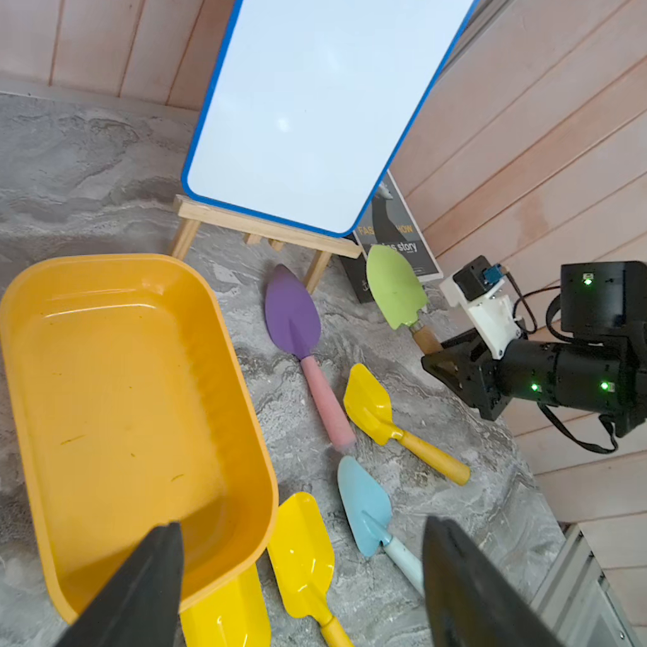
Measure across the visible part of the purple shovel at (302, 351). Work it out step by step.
True span ≈ 18.6 cm
Opposite edges: (276, 267), (326, 429)
Span in the image = √((326 − 276)² + (429 − 267)²) = 170 px
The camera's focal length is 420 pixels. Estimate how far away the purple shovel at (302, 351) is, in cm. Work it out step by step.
Distance = focal length × true span ÷ span in the image = 420 × 18.6 ÷ 170 = 46.0 cm
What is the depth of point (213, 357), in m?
0.381
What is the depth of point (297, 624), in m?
0.367
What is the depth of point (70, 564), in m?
0.293
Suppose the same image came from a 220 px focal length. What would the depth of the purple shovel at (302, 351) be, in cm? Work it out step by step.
Distance = focal length × true span ÷ span in the image = 220 × 18.6 ÷ 170 = 24.1 cm
